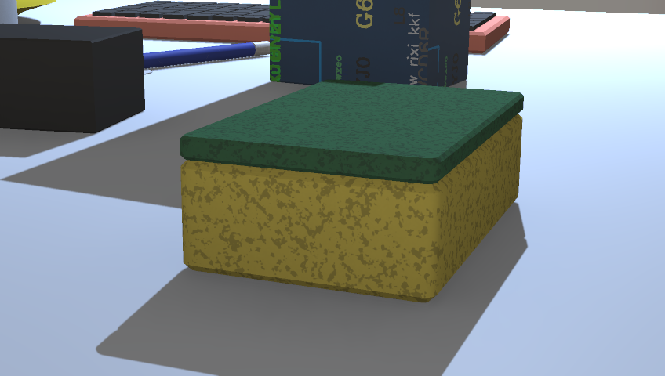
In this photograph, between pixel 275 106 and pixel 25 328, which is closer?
pixel 25 328

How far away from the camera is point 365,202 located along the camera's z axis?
24.4cm

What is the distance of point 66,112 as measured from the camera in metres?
0.43

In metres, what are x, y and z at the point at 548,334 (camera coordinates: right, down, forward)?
(0.047, 0.032, 0.229)

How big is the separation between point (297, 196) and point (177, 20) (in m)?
0.52

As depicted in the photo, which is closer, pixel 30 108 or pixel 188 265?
pixel 188 265

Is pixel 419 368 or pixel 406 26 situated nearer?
pixel 419 368

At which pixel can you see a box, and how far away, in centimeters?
(70, 77), 42.7 centimeters

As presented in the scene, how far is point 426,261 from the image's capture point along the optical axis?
242 mm

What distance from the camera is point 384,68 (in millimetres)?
537

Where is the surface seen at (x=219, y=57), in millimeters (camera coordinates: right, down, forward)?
(-69, -80, 642)

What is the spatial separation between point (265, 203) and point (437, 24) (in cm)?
29.9

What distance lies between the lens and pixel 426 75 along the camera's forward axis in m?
0.53

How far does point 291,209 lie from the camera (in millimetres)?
251

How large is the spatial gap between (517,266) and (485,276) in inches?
0.48

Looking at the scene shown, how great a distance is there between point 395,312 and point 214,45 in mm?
510

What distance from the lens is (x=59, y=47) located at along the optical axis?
1.394ft

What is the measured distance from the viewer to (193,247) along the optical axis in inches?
10.39
